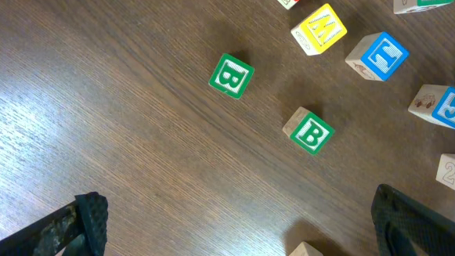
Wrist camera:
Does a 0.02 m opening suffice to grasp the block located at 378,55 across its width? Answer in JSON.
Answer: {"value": false}
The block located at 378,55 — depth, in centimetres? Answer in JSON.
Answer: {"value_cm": 21}
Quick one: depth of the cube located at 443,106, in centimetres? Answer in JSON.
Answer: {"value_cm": 22}
